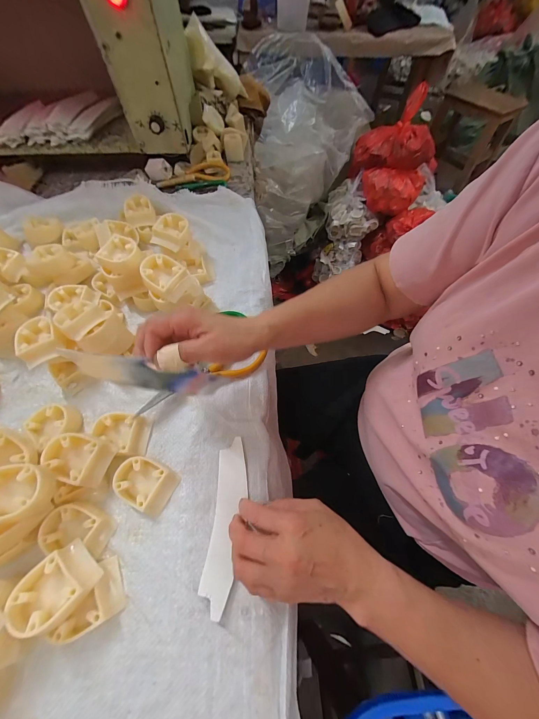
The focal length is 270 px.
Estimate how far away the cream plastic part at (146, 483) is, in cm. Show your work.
Edges: (117, 468), (169, 499)
Physical size ≈ 6.6 cm
Size in the image = √((169 - 117)² + (499 - 468)²) = 61 px
Distance from the camera = focal length · physical size / size in the image = 270 · 6.6 / 61 = 29.2 cm
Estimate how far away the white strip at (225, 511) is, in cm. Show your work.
Edges: (239, 437), (211, 620)
Physical size ≈ 19.5 cm
Size in the image = √((239 - 211)² + (620 - 437)²) = 185 px
Distance from the camera = focal length · physical size / size in the image = 270 · 19.5 / 185 = 28.5 cm
